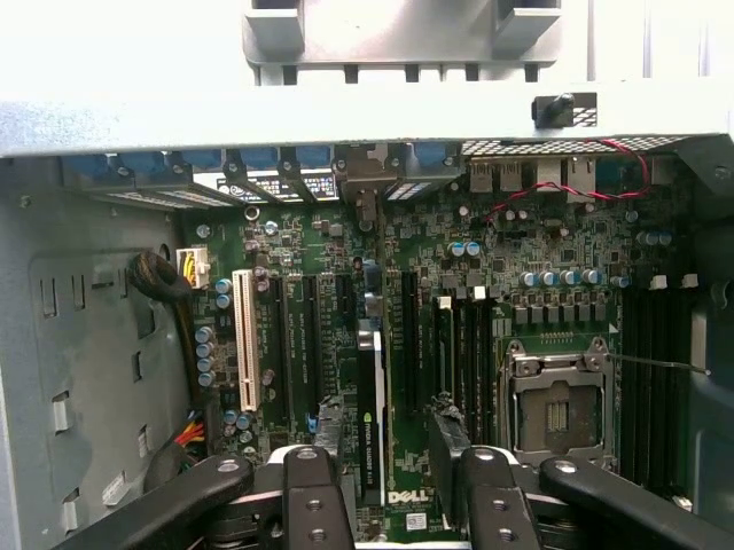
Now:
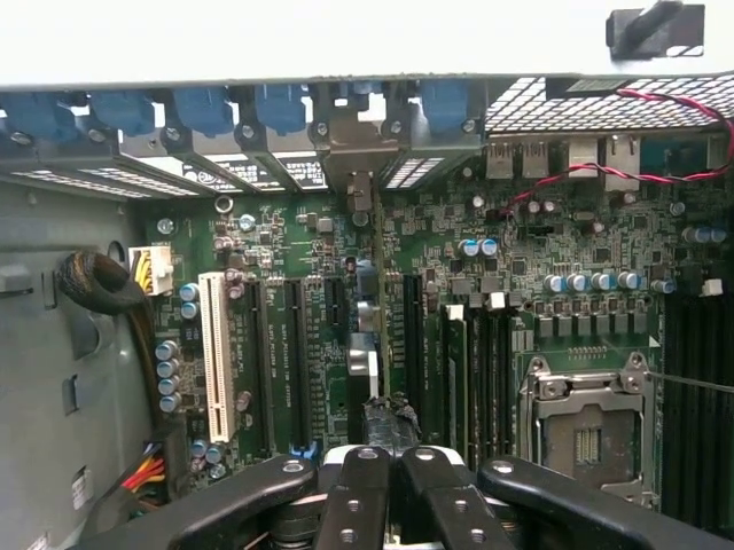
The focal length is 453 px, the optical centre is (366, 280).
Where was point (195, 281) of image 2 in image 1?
[228, 277]
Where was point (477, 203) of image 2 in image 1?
[463, 212]
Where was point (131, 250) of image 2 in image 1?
[178, 251]
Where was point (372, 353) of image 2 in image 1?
[376, 333]
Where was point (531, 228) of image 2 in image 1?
[508, 233]
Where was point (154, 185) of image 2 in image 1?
[202, 199]
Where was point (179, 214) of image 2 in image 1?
[214, 221]
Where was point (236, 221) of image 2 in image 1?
[262, 227]
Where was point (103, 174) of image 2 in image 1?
[172, 194]
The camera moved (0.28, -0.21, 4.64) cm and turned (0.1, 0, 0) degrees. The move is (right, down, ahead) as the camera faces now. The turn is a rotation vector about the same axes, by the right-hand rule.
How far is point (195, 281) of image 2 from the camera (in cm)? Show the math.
Same point in image 1: (228, 277)
Lens distortion: small
Without the rotation = (228, 277) rotated by (-0.1, 0, 0) degrees = (228, 278)
Parallax in x = 228 − 195 = 33 px
Pixels from centre = 228 − 366 = -138 px
Depth = (focal length × move right − pixels from centre × move ahead) ÷ parallax = (453 × 0.28 − (-138) × 4.64) ÷ 33 = (126.84 − (-640.32)) ÷ 33 = 767.16 ÷ 33 = 23.2 cm
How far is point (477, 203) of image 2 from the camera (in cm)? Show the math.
Same point in image 1: (463, 212)
Lens distortion: small
Without the rotation = (463, 212) rotated by (-0.1, 0, 0) degrees = (463, 213)
Parallax in x = 463 − 477 = -14 px
Pixels from centre = 463 − 366 = 97 px
Depth = (focal length × move right − pixels from centre × move ahead) ÷ parallax = (453 × 0.28 − 97 × 4.64) ÷ (-14) = (126.84 − 450.08) ÷ (-14) = -323.24 ÷ (-14) = 23.1 cm
